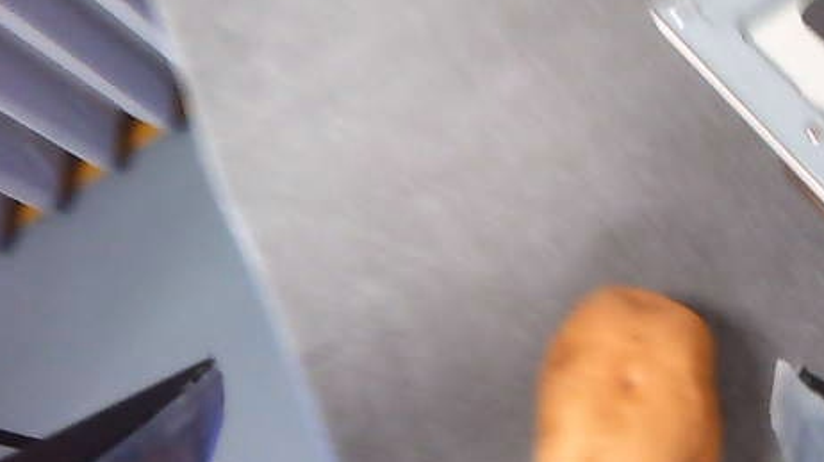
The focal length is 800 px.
The sideways correction needed to align the end effector with the orange-brown potato at pixel (628, 420) is 37mm to the right.
The z-distance from the camera to the orange-brown potato at pixel (628, 420) is 256mm.
